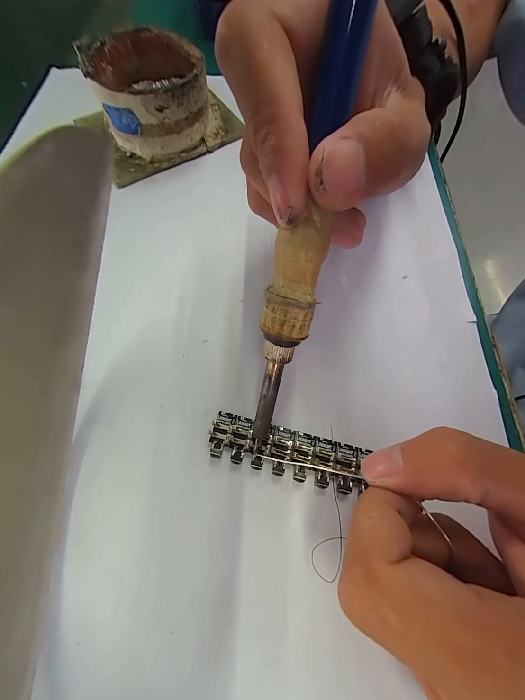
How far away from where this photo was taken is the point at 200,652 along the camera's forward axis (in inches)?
4.59

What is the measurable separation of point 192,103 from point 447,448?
0.263m

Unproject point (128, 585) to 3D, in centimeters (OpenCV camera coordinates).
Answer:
(-6.2, 10.9, 12.6)

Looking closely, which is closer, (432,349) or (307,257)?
(307,257)

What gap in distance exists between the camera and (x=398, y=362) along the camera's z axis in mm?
165

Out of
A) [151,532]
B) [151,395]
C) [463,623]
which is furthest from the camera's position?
[151,395]

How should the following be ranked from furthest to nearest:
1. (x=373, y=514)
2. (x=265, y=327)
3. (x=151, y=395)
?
(x=151, y=395), (x=265, y=327), (x=373, y=514)

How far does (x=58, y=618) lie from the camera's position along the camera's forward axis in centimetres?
11.8

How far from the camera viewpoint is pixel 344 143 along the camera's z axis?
0.260ft

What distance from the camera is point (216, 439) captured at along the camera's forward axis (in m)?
0.145

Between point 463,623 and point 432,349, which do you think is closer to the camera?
point 463,623

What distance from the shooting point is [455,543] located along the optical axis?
0.310ft

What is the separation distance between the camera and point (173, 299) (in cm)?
17.9

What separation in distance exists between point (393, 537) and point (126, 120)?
283 mm

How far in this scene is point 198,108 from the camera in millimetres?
207

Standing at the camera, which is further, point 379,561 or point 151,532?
point 151,532

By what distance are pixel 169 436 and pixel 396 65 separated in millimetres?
188

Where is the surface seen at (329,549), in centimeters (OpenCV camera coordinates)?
(3.1, 9.4, 12.8)

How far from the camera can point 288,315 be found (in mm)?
104

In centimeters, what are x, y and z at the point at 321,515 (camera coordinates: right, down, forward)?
(2.9, 8.1, 13.3)

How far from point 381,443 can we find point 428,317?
0.090 meters

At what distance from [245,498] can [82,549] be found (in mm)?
79

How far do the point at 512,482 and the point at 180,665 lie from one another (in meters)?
0.148
